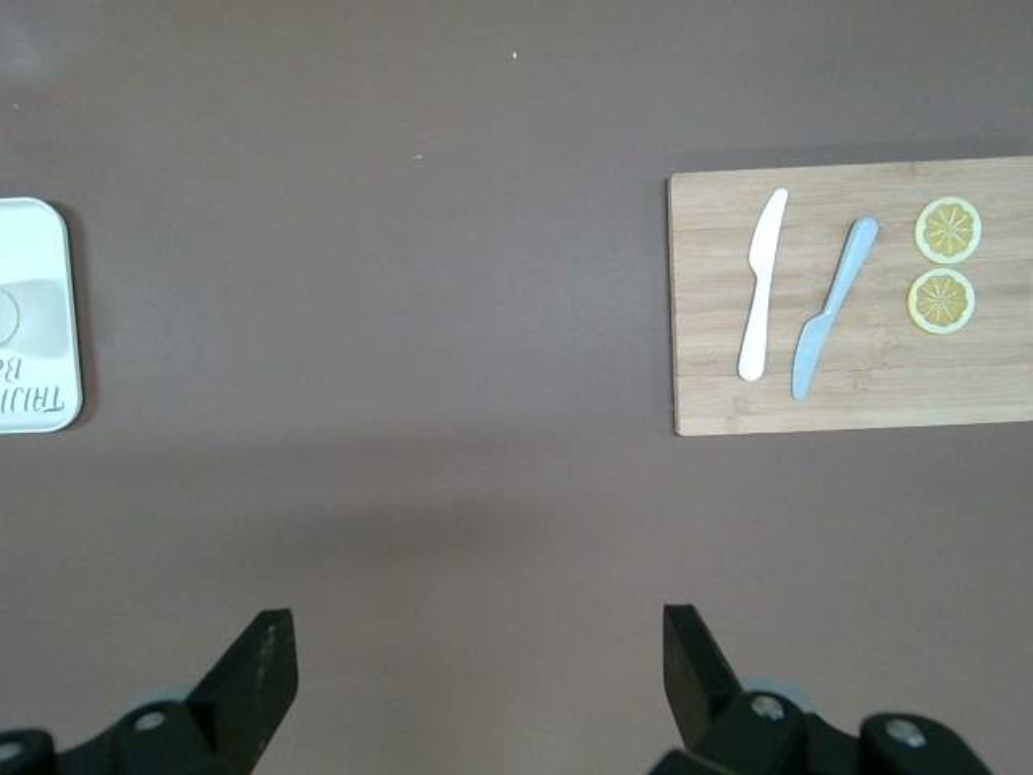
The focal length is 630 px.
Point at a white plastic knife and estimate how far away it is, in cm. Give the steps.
Location: (765, 234)
Edge pixels: (747, 380), (772, 194)
Size in pixels = sqrt((772 - 747)**2 + (380 - 194)**2) = 188 px
True size ~ 16.6 cm
Depth = focal length * true size / size in pixels = 630 * 16.6 / 188 = 55.6 cm
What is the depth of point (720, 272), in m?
0.558
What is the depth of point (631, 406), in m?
0.584
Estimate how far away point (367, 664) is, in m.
0.606
